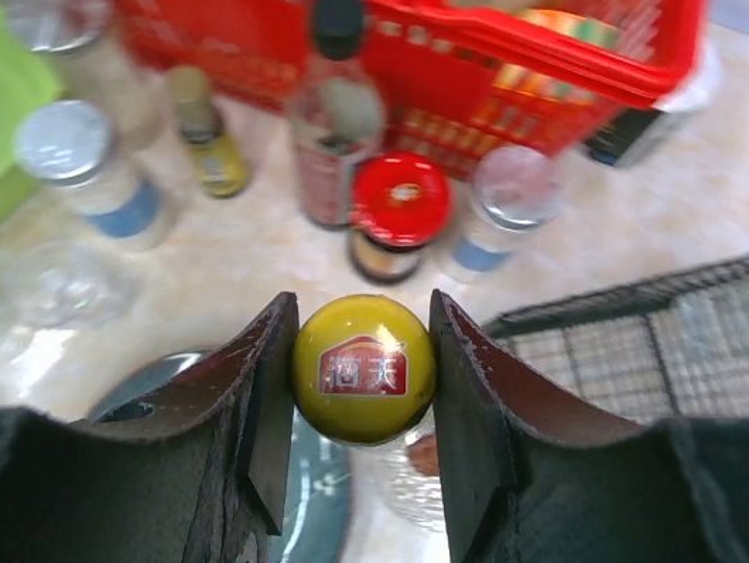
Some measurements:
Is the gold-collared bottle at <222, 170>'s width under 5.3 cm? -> yes
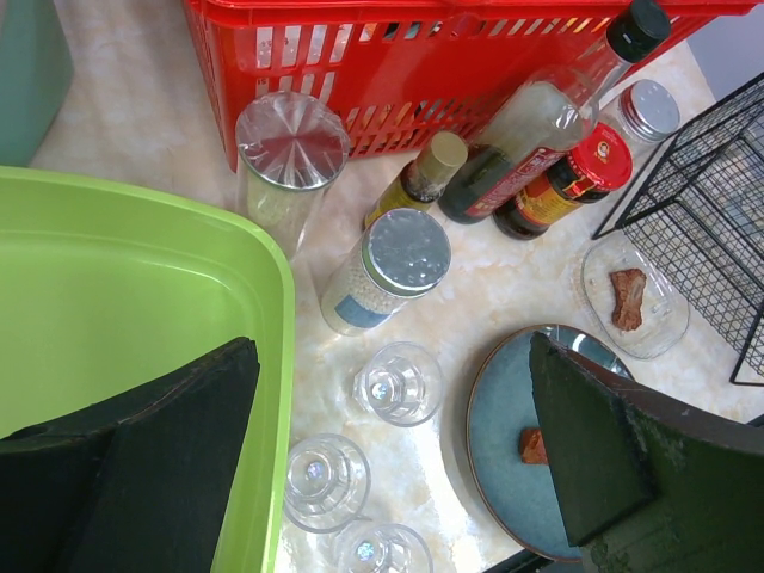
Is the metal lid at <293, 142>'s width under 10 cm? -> yes
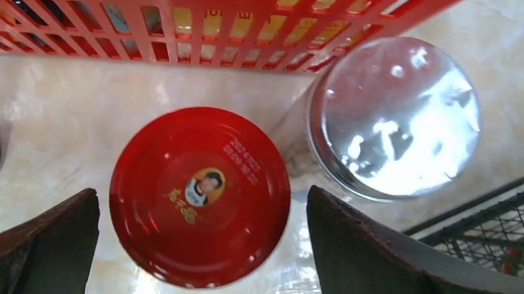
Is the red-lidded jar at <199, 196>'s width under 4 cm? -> no
